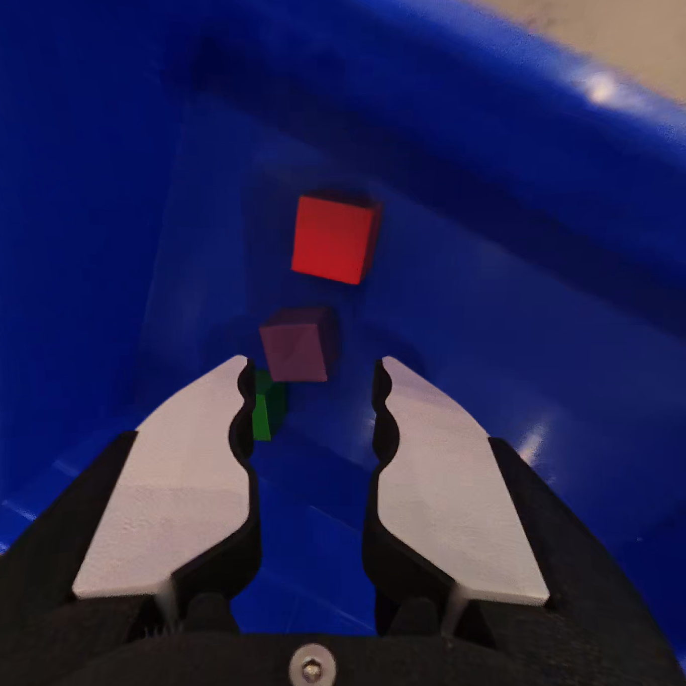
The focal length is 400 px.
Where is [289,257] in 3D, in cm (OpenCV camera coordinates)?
(-2.3, -3.5, 17.6)

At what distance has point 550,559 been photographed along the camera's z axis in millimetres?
66

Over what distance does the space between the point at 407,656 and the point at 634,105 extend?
0.07m

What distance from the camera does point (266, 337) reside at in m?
0.16

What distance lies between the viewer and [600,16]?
13.1cm

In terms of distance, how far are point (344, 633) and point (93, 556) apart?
0.542ft

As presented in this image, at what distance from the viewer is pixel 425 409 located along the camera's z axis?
103mm

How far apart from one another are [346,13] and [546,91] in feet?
0.10

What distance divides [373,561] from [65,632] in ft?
0.16

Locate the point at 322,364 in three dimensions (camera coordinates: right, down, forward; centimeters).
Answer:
(-0.9, 1.0, 16.1)

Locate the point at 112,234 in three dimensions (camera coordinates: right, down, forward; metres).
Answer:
(-0.090, -0.040, 0.158)

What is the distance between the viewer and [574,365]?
168 millimetres

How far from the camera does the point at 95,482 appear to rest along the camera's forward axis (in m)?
0.07

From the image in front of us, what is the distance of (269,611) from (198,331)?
13.8cm

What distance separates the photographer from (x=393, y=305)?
6.87 inches

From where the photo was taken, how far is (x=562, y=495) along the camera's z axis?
0.626 feet

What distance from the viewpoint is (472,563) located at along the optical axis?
64mm
